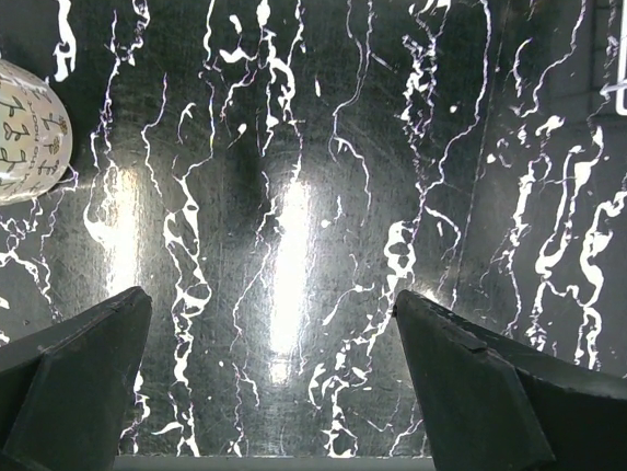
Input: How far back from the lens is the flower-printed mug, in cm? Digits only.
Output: 18.5
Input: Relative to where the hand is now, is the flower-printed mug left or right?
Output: left
